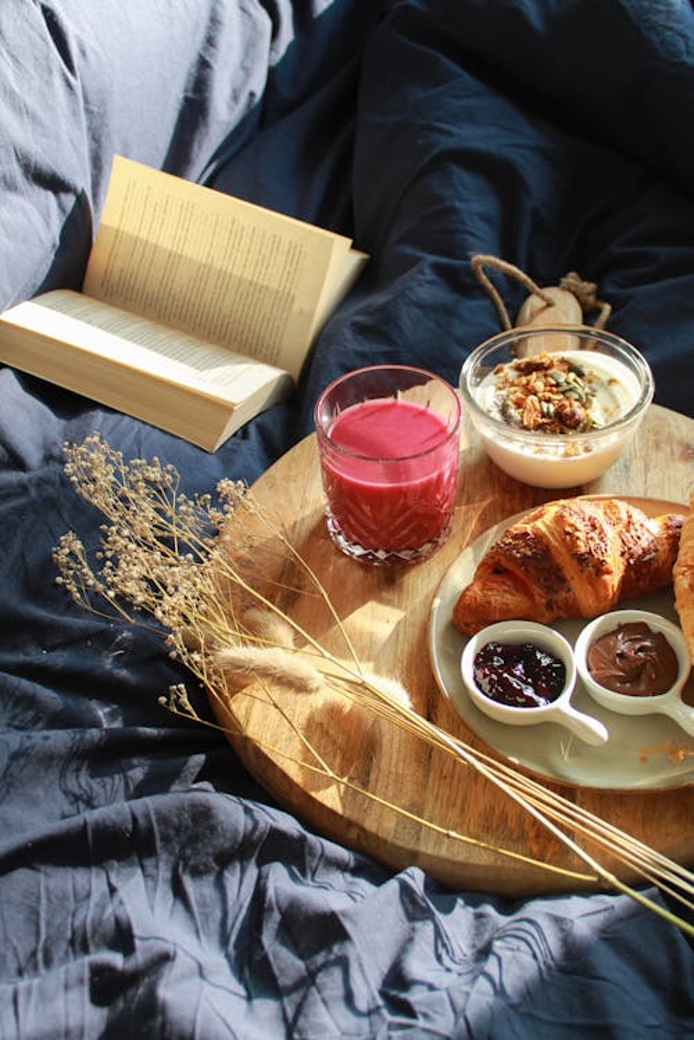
Next: overall length of the glass of red drink at (389, 462).
(A) 0.057 m
(B) 0.116 m
(C) 0.238 m

(B) 0.116 m

Determine whether the croissant at (569, 562) is wider than 0.03 m.
(A) Yes
(B) No

(A) Yes

Hey, how wide's the glass of red drink at (389, 462)?
(A) 0.046 m
(B) 0.137 m
(C) 0.080 m
(D) 0.237 m

(C) 0.080 m

Jaw opening for the small white dish at (532, 712)?
(A) 0.055 m
(B) 0.035 m

(A) 0.055 m

